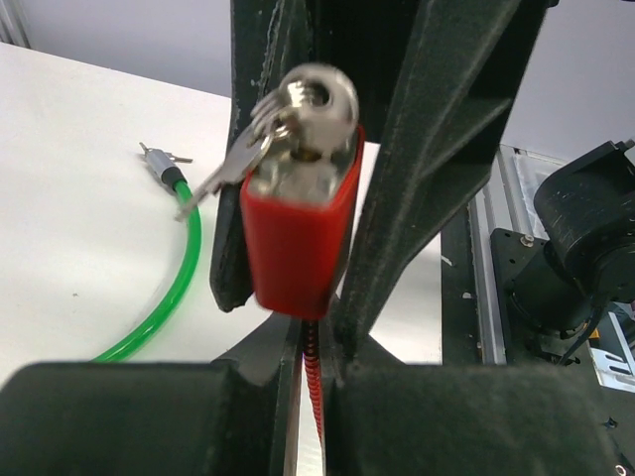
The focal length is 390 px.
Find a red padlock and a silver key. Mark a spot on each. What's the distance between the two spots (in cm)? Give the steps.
Red padlock: at (296, 200), depth ~ 6.4 cm
Silver key: at (245, 153), depth ~ 6.8 cm
Difference in the image plane ~ 1.3 cm
Depth difference = 6.8 - 6.4 = 0.4 cm
Total distance = sqrt(difference in the image plane**2 + depth difference**2) = sqrt(1.3**2 + 0.4**2) = 1.4 cm
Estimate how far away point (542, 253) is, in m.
0.319
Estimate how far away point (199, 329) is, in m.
0.293
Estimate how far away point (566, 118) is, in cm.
53.9
